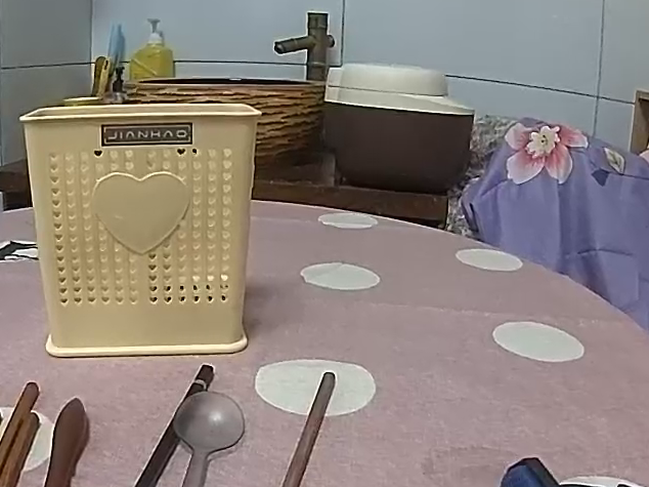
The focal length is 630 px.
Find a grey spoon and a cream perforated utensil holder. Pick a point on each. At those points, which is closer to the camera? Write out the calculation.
Grey spoon: pixel (210, 422), depth ≈ 30.9 cm
Cream perforated utensil holder: pixel (141, 196), depth ≈ 36.2 cm
Comparison: 30.9 < 36.2
Answer: grey spoon
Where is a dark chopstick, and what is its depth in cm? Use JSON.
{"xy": [330, 381], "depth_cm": 36.6}
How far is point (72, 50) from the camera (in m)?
1.301
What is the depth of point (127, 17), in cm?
134.6
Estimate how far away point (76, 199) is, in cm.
35.9
